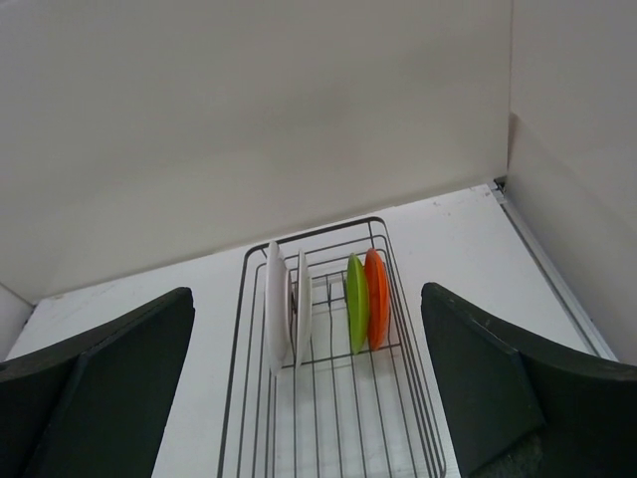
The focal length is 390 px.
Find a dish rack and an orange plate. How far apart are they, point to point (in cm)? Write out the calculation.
Dish rack: at (345, 413), depth ≈ 54.7 cm
Orange plate: at (374, 268), depth ≈ 54.5 cm
Difference in the image plane ≈ 20.7 cm
Depth difference = 54.7 − 54.5 = 0.2 cm
Distance = √(difference in the image plane² + depth difference²) = √(20.7² + 0.2²) = 20.7 cm
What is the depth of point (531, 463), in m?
0.073
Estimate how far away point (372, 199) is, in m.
0.823
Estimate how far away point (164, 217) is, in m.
0.828
